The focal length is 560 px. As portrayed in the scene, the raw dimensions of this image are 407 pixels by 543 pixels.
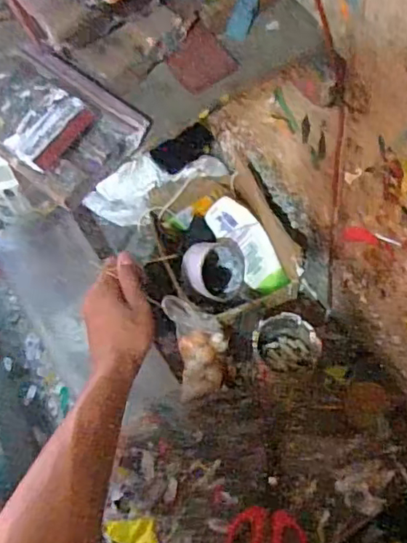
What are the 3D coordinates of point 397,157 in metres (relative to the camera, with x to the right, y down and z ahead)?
(0.176, -0.104, 0.491)

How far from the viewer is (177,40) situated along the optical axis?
49.1 centimetres

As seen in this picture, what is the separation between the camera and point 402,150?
47.9 centimetres

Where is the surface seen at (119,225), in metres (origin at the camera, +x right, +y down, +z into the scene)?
(-0.136, -0.076, 0.931)

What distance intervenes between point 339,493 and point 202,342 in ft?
0.83

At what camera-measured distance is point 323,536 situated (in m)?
0.67

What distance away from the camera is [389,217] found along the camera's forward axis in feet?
1.80

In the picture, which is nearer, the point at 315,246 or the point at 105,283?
the point at 105,283

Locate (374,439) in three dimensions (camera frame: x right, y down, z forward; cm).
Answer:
(21.6, 21.2, 69.7)

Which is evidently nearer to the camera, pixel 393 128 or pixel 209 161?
pixel 393 128

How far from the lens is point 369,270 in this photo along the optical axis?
646 mm

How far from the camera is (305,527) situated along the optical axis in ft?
2.21

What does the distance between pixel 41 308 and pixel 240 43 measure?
0.50 m

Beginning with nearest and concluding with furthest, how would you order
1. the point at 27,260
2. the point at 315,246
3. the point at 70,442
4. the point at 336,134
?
the point at 70,442
the point at 336,134
the point at 315,246
the point at 27,260

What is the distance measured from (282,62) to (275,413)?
0.44 m

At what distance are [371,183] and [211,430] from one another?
0.38m

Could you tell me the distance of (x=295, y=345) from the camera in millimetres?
747

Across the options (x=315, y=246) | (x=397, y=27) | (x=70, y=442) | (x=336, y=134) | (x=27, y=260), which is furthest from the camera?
(x=27, y=260)

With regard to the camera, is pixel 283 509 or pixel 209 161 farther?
pixel 209 161

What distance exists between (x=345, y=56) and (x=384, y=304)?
0.988 feet

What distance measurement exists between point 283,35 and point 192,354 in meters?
0.41

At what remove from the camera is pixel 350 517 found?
0.67 meters

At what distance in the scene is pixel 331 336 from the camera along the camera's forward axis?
2.640 feet
